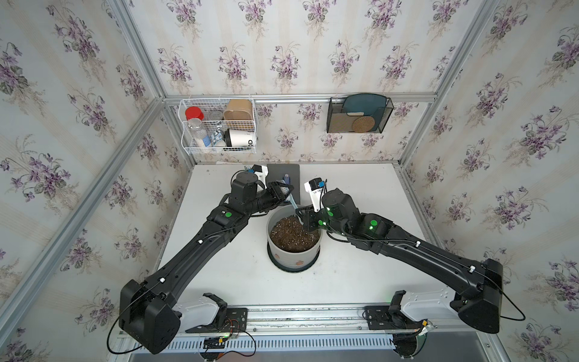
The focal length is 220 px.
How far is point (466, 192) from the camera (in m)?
0.868
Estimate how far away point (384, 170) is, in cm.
120.4
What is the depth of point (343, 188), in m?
1.115
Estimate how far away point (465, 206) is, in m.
0.874
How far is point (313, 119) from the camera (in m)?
1.084
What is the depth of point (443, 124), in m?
0.972
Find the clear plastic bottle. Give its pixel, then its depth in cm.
(197, 133), 92.5 cm
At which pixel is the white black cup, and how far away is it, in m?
(233, 138), 0.950 m
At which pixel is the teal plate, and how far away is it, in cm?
(374, 108), 95.3 cm
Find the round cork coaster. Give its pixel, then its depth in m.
(361, 124), 0.987 m
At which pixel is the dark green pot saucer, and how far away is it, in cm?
(292, 269), 83.4 cm
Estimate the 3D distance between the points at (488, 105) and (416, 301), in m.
0.715
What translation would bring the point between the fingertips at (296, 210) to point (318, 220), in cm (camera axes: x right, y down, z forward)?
5.8, 1.6, -10.6
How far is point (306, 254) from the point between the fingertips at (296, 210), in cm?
15.3
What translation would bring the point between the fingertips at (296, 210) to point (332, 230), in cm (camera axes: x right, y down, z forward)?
8.9, 3.6, -13.4
